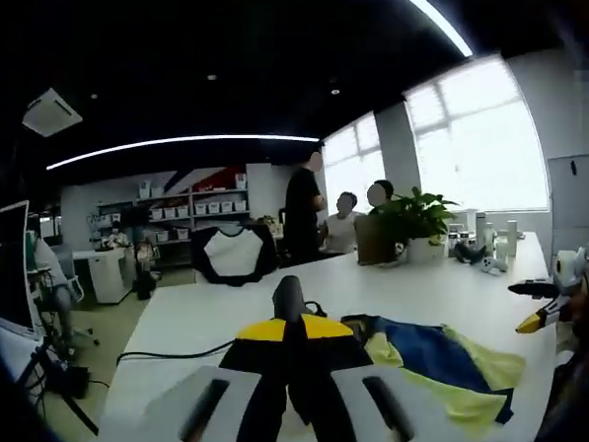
Q1. the depth at the point at (156,273)?
A1. It's roughly 3.31 metres from the lens.

Q2. how far away is the point at (254,257) from the camera in this shot
A2. The camera is 1.08 metres from the point at (254,257).

Q3. How far back from the lens is the point at (138,229)?
A3. Its depth is about 2.75 metres.

Q4. Given the point at (126,205) and the point at (366,153), return the one farther from the camera.
A4. The point at (126,205) is deeper.

